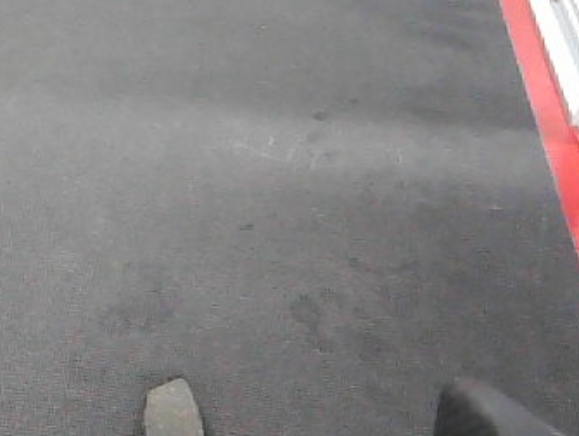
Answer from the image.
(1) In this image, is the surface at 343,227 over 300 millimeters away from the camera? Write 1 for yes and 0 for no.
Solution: 1
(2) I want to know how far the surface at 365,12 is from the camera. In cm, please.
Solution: 83.8 centimeters.
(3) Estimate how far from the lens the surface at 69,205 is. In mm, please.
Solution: 585 millimeters.
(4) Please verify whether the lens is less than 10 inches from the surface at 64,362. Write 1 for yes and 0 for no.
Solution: 0
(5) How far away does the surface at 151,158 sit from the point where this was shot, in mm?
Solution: 636 millimeters.
